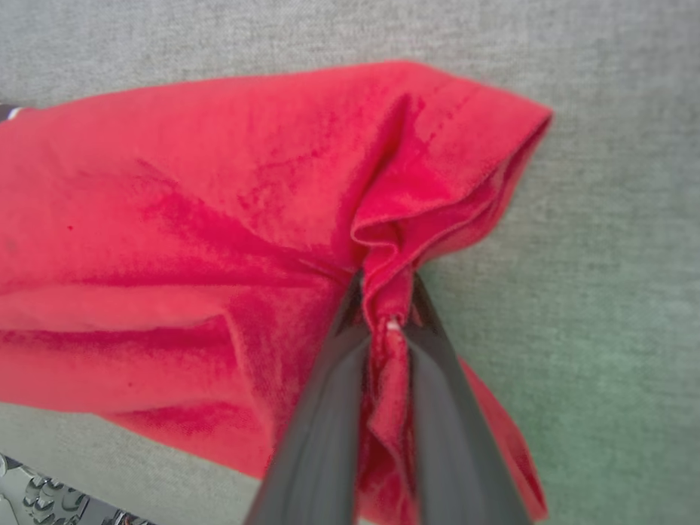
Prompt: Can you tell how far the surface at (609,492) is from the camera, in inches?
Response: About 3.4 inches.

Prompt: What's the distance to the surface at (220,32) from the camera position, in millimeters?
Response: About 107 millimeters.

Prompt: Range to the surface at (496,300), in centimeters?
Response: About 9.0 centimeters.

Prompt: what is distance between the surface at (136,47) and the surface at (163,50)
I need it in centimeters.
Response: About 1.2 centimeters.

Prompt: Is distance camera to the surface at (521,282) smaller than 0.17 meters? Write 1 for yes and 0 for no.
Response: 1

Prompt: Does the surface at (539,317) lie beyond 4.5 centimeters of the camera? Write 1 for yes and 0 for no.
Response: 1

